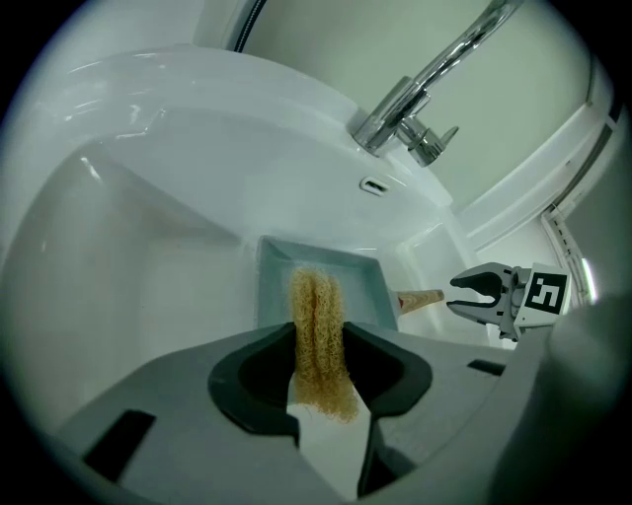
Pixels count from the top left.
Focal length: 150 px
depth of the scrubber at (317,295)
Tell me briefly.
97 mm.
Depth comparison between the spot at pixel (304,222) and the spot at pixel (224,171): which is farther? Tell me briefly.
The spot at pixel (304,222) is farther.
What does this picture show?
A gripper holds a tan, rough-textured scrubber over a white basin with a chrome tap, while another gripper is visible at the right.
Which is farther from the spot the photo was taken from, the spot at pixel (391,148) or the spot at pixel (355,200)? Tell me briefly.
The spot at pixel (391,148) sits farther back.
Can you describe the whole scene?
A wide-angle view looks into a glossy white basin with a chrome tap at its upper right edge and a small overflow slot below it. In the foreground, dark gripper jaws hold a tan, fuzzy scrubber in front of a grey-blue rectangular object lying in the basin. To the right, a second grey gripper with a black-and-white square marker is near a tan, handle-like piece sticking out beside the rectangular object.
